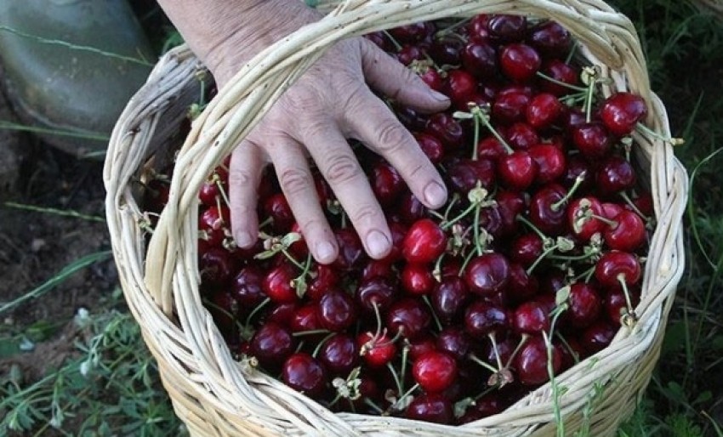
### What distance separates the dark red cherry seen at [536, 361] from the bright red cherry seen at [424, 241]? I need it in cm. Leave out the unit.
8.9

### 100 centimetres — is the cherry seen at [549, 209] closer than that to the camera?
Yes.

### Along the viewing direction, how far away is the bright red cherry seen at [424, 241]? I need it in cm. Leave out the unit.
77.4

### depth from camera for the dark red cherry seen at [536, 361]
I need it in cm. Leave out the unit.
74.3

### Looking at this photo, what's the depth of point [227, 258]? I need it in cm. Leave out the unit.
81.6

